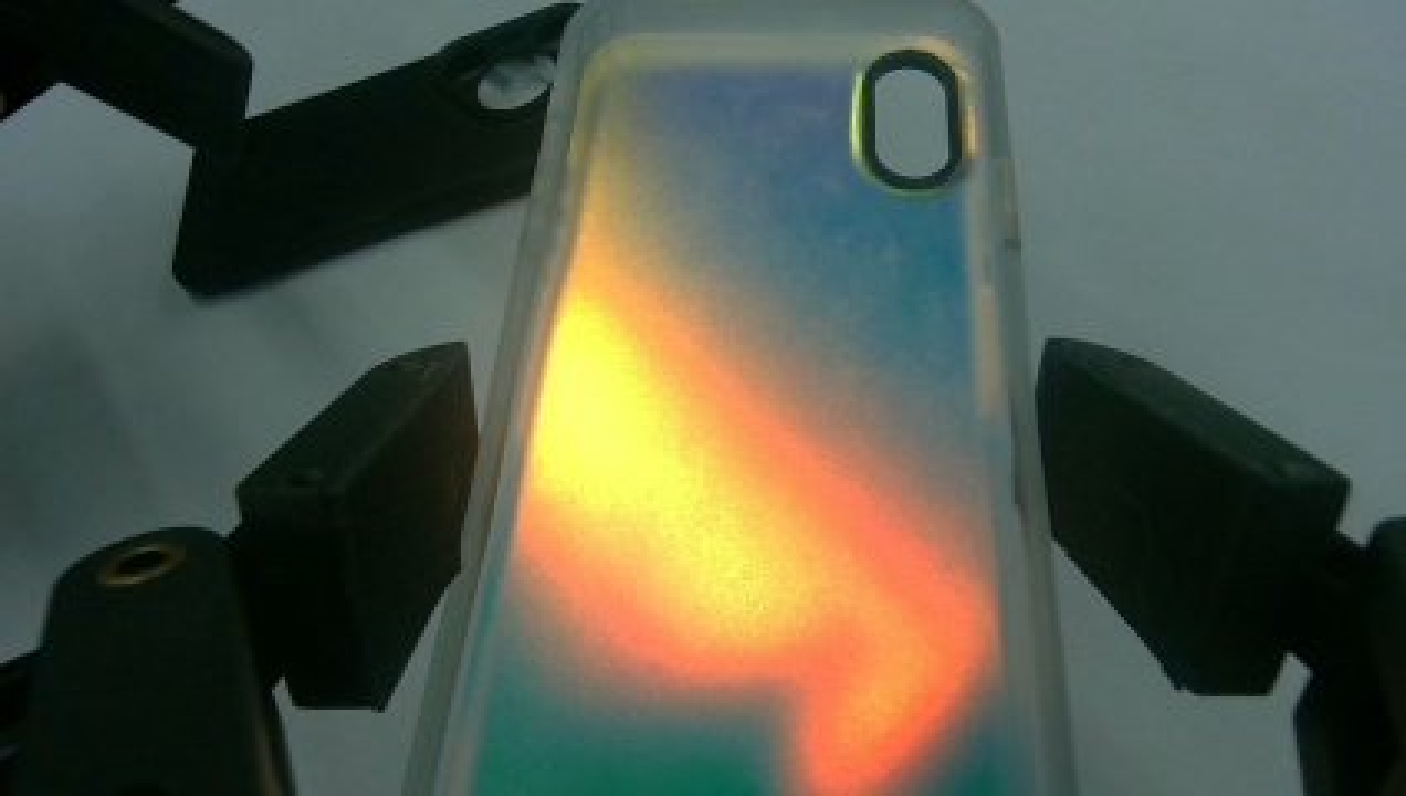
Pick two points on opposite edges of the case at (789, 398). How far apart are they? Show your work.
Real size ~ 6.9 cm
Endpoints: (489, 398), (1032, 398)
Size in the image = 1032 - 489 = 543 px
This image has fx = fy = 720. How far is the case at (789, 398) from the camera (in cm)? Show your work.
Depth = focal length * real size / size in the image = 720 * 6.9 / 543 = 9.1 cm
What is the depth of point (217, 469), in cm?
21.4
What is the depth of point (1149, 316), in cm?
17.4
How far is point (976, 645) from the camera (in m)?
0.078
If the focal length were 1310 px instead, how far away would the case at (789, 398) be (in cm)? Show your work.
Depth = focal length * real size / size in the image = 1310 * 6.9 / 543 = 16.6 cm
